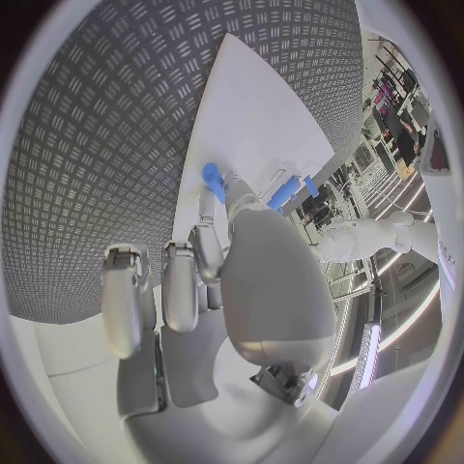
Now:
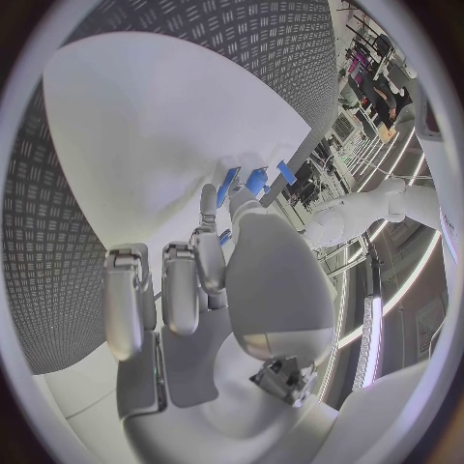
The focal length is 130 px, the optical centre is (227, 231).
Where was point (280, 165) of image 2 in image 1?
[306, 179]
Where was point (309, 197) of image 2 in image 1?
[322, 220]
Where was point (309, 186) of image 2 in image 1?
[324, 208]
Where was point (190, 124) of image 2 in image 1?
[269, 127]
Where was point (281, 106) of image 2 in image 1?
[318, 131]
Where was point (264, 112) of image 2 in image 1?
[307, 133]
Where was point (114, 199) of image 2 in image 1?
[208, 156]
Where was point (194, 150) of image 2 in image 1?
[264, 146]
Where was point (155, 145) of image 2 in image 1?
[248, 132]
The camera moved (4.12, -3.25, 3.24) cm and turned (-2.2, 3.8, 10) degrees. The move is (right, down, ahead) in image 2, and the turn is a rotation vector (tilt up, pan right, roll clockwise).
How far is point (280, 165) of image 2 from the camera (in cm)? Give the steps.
In image 1: (306, 179)
Lens distortion: too large to triangulate
Estimated depth ~ 23.5 cm
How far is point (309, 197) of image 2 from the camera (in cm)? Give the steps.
In image 1: (322, 220)
Lens distortion: too large to triangulate
Estimated depth ~ 173.5 cm
